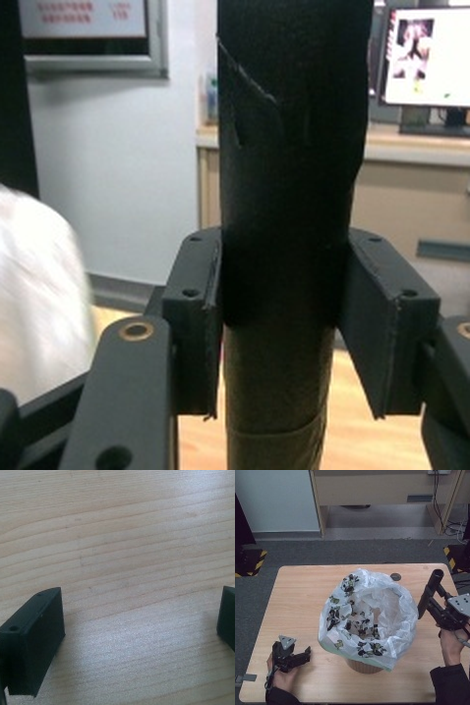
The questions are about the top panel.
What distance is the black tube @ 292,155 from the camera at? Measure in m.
Approximately 0.076 meters.
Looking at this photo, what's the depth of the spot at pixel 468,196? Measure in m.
Maybe 1.332 meters.
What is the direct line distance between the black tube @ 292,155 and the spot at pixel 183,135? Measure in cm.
Around 154.5 centimeters.
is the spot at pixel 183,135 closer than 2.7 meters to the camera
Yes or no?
Yes.
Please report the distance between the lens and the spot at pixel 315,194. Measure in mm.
The camera is 80 millimeters from the spot at pixel 315,194.
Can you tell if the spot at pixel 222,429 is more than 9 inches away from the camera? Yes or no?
Yes.
